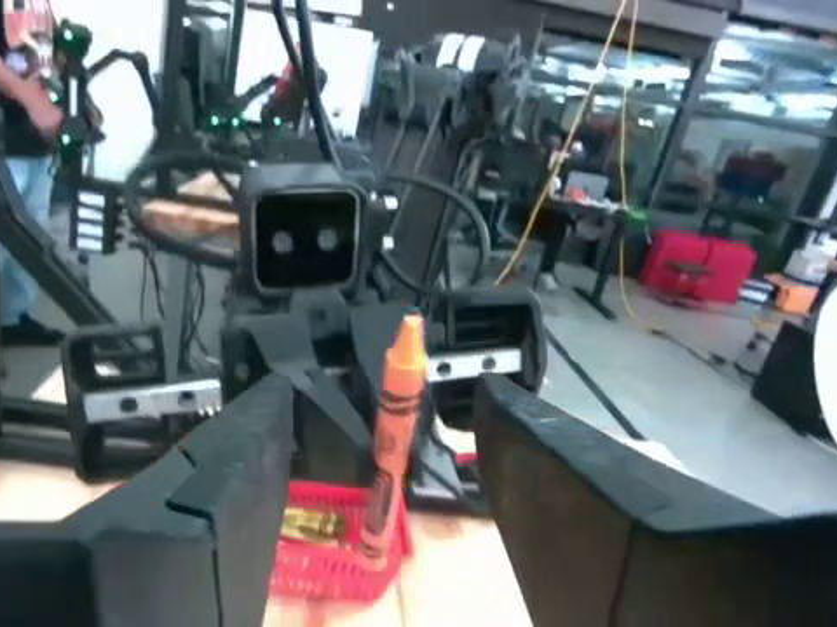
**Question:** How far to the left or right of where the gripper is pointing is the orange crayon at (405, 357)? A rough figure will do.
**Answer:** right 3mm

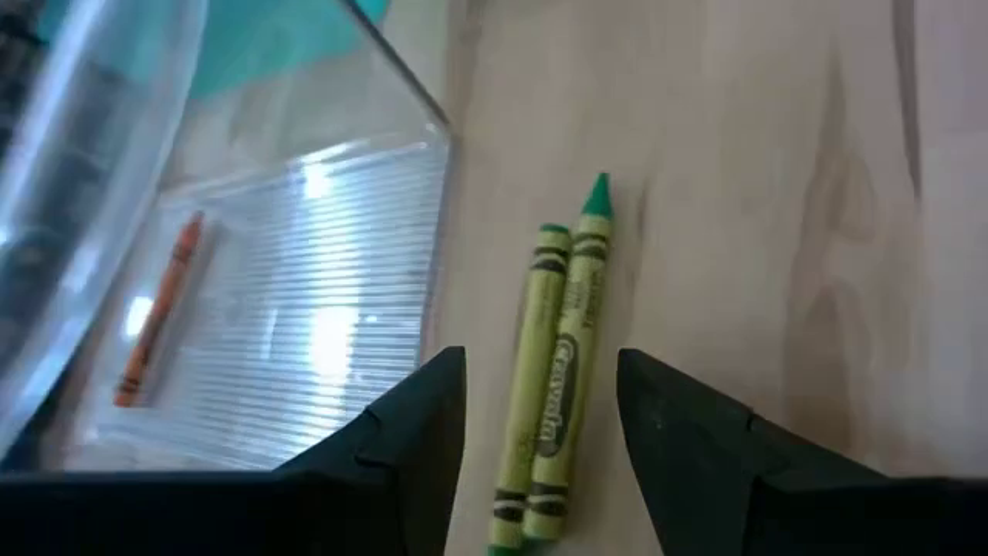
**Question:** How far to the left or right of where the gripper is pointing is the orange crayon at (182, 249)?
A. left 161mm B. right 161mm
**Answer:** A.

